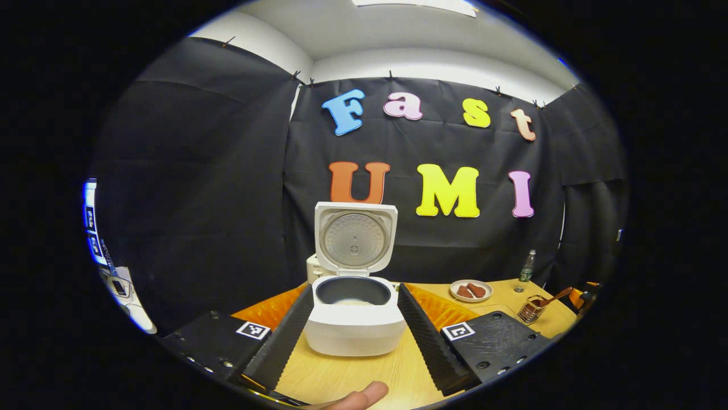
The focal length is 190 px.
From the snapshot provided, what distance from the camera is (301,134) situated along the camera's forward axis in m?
0.897

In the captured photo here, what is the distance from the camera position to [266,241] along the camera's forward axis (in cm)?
79.8

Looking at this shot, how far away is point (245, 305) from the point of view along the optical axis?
636 mm

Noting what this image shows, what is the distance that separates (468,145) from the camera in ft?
2.516

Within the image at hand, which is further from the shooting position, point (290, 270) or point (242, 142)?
point (290, 270)

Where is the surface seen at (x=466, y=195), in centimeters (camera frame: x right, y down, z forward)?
(50.2, -7.1, 78.3)

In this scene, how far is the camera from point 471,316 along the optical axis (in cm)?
7.9

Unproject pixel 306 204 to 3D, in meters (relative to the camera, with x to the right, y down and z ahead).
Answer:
(-0.286, -0.021, 0.894)

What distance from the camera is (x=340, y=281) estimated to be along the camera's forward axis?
1.589 feet

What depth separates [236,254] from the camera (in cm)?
64.7

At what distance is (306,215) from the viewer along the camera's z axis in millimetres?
894

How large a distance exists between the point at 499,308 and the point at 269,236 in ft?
3.480

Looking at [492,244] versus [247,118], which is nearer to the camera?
[247,118]

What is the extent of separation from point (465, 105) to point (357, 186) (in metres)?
0.819

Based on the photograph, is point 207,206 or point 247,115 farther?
point 247,115

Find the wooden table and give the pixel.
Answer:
(341, 376)

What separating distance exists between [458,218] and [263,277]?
1024mm

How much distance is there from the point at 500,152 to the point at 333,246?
946 mm
